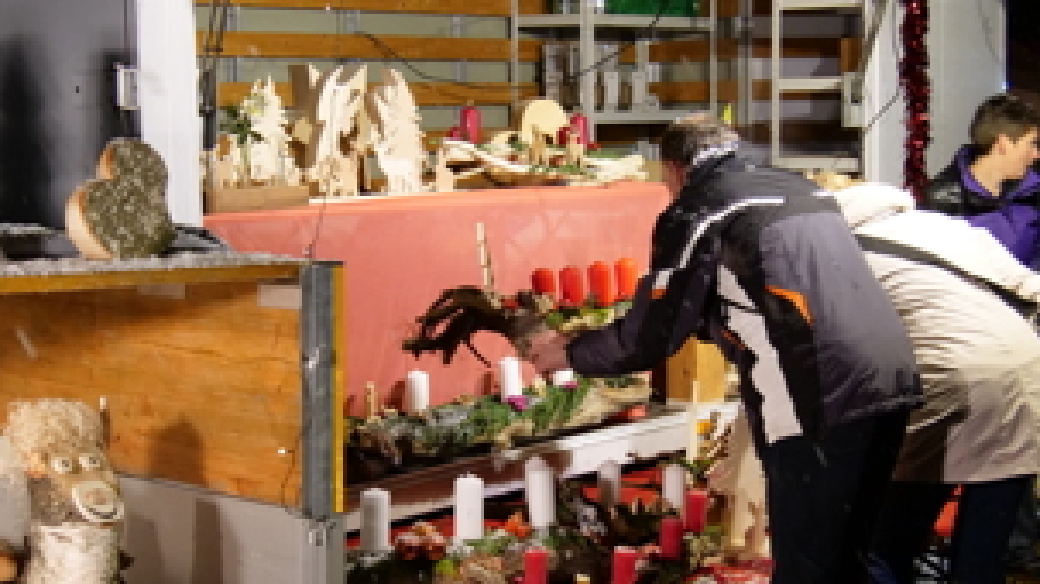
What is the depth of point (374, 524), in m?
4.812
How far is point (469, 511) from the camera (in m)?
4.992
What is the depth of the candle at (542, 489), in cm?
514.5
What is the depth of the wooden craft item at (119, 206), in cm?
353.1
